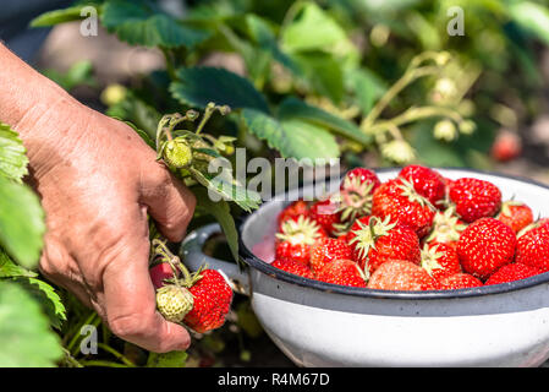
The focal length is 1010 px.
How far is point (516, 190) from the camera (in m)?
0.511
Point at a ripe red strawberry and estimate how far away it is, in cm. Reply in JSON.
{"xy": [382, 243], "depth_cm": 45.5}
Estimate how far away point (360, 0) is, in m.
0.803
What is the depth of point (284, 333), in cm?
44.2
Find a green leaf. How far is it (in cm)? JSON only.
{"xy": [215, 88], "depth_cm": 57.0}
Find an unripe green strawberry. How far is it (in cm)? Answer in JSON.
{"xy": [174, 303], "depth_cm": 41.6}
